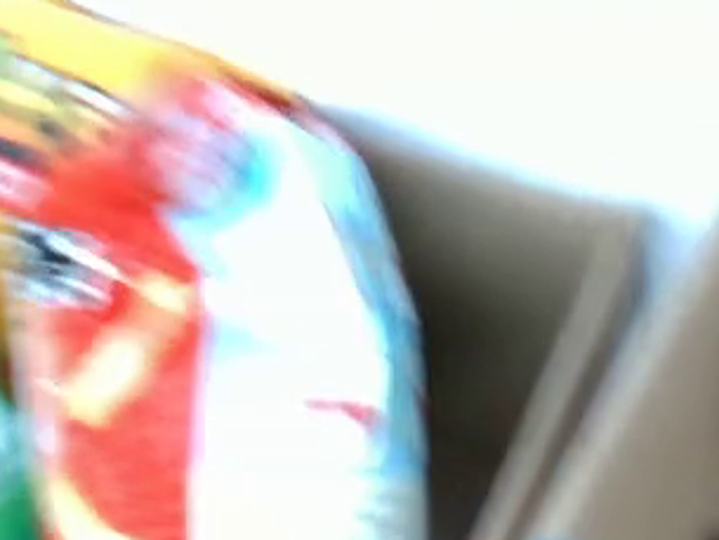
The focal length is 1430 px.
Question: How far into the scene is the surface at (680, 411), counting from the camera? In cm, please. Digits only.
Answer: 42.0

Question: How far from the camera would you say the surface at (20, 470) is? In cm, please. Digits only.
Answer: 36.6

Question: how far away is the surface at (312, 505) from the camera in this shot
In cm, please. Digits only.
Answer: 33.6

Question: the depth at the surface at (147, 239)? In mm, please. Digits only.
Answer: 349

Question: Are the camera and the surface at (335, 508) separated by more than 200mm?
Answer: Yep

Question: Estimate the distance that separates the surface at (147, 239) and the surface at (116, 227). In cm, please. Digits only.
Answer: 0.9

